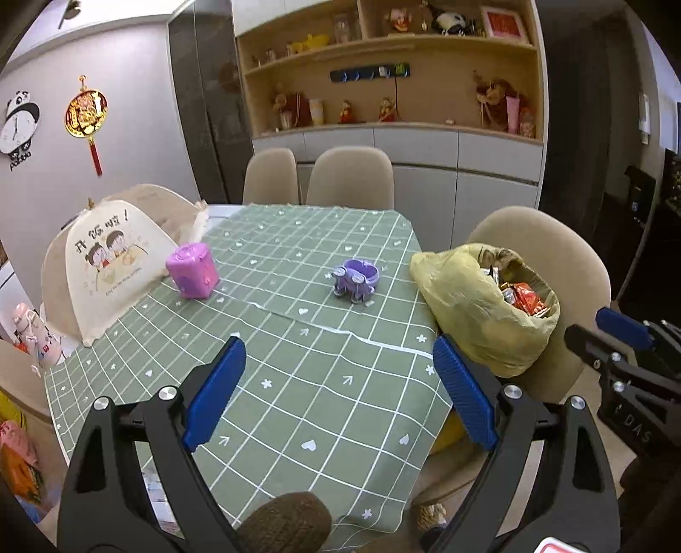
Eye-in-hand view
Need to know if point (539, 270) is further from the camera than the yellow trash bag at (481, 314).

Yep.

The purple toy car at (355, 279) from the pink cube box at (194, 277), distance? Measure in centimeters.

About 29.8 centimeters.

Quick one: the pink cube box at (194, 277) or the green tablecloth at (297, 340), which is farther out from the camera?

The pink cube box.

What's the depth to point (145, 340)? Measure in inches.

About 15.1 inches.

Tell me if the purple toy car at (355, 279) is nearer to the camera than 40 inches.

Yep.

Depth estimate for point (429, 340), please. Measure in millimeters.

About 347 millimeters.

